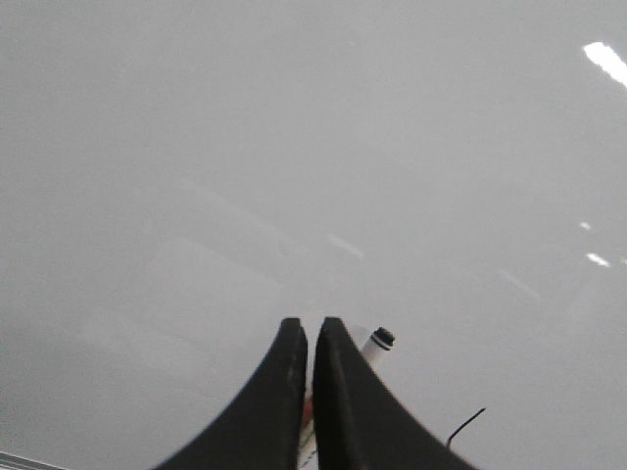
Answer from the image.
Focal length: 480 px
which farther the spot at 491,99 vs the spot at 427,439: the spot at 491,99
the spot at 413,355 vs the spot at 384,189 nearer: the spot at 384,189
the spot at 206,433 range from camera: 69 millimetres
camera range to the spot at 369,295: 345 millimetres
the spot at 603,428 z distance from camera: 462 millimetres
